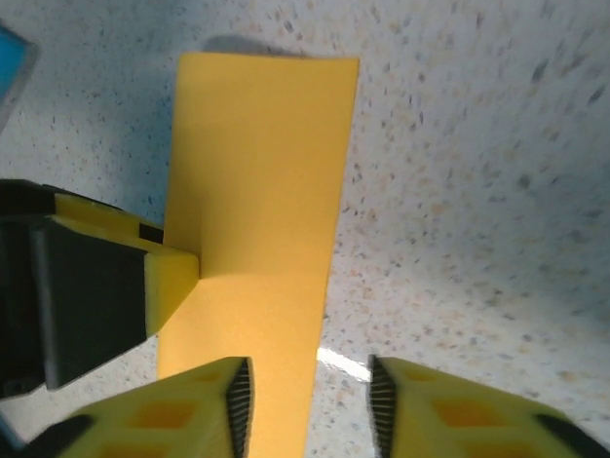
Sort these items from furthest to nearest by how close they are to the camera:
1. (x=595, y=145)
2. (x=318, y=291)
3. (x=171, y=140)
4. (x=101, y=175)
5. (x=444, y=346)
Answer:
(x=101, y=175)
(x=171, y=140)
(x=318, y=291)
(x=444, y=346)
(x=595, y=145)

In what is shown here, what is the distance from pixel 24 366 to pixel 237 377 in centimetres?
10.1

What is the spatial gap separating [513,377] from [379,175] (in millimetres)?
80

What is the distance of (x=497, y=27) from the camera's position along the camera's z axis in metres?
0.116

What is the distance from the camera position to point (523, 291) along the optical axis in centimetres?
11.5

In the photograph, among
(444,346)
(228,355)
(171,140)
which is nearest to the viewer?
(444,346)

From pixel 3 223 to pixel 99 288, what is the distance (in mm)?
36

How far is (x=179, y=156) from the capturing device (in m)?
0.185

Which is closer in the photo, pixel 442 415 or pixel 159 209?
pixel 442 415

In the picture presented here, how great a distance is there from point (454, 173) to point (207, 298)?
0.125m

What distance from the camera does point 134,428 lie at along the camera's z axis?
0.061 meters

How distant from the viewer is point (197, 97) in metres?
0.178

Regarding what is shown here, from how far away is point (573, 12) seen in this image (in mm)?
106

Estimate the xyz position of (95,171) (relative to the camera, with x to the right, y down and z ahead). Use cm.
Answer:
(-14.2, -3.8, 25.6)

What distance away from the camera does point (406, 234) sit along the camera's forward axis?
13.6 centimetres

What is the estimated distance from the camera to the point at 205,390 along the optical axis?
7.1 centimetres

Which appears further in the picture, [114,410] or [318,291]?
[318,291]

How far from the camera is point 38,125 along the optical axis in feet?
0.995

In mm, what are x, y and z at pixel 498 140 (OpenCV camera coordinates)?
(60, -27, 118)

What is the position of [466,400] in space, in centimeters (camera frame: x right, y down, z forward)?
(2.9, 3.1, 6.9)

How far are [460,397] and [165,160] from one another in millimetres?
191

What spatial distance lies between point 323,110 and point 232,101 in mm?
46

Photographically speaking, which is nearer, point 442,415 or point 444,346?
point 442,415
